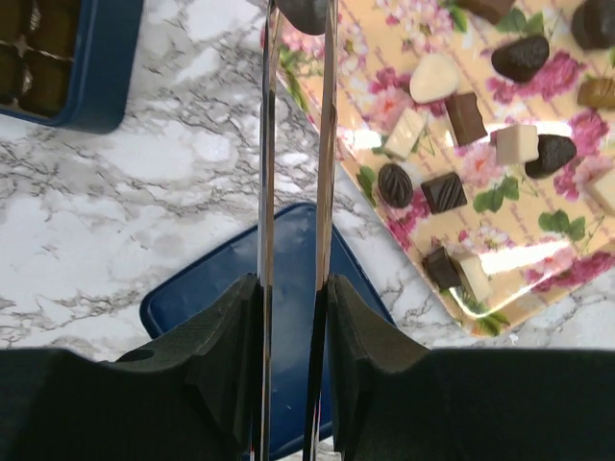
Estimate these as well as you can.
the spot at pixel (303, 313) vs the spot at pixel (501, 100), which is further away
spot at pixel (303, 313)

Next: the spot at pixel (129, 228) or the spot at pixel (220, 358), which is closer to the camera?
spot at pixel (220, 358)

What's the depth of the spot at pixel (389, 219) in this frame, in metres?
0.290

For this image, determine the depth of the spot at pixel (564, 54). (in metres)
0.267

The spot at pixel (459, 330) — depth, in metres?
0.309

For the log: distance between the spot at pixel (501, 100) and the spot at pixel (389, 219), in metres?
0.119

